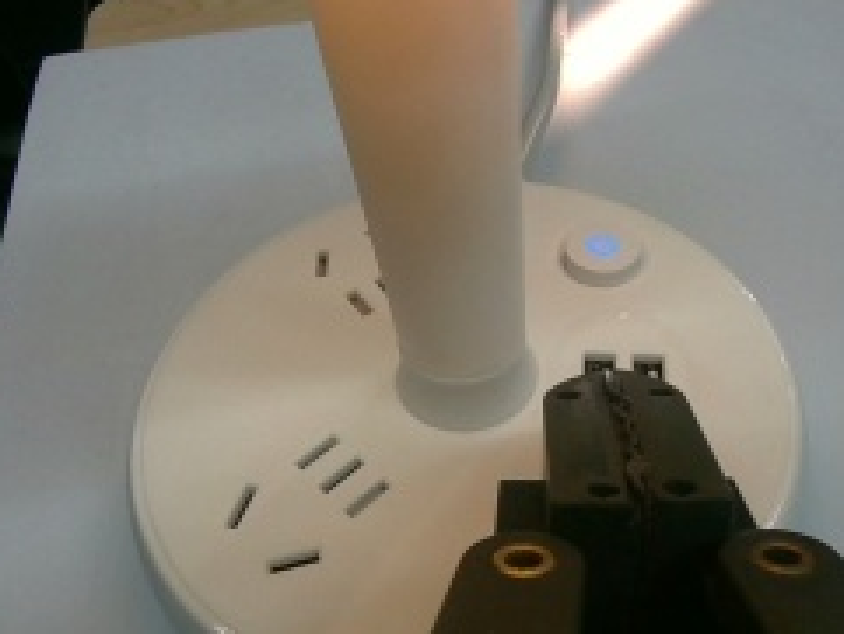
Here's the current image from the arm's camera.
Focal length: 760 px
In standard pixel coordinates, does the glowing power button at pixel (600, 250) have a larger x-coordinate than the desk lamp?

yes

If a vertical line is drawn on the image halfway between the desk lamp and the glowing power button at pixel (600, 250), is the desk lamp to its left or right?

left

